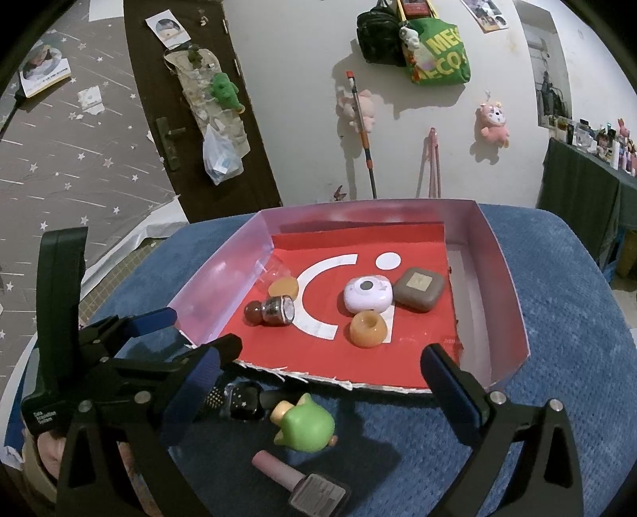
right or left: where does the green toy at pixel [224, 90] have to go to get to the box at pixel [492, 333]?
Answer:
right
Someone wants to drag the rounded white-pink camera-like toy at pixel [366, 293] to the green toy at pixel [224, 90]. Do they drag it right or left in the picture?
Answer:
left
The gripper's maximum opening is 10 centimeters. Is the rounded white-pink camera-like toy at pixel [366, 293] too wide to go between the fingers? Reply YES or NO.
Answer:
NO
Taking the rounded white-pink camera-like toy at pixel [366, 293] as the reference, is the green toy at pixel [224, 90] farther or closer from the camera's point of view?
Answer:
farther
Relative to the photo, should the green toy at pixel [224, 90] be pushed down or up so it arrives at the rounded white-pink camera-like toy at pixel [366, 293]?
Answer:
down
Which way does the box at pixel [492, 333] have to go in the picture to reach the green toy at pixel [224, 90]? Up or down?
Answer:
up
